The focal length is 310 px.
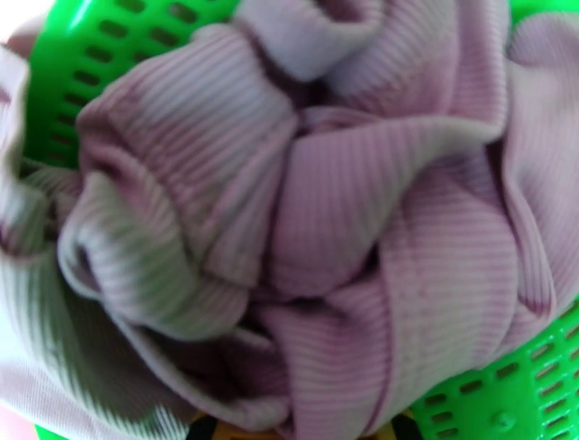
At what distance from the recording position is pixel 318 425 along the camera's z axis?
53 mm

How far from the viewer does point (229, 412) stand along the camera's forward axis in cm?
5.7

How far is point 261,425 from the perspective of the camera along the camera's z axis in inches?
2.24

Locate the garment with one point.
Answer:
(304, 216)

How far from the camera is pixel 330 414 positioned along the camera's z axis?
0.05 metres
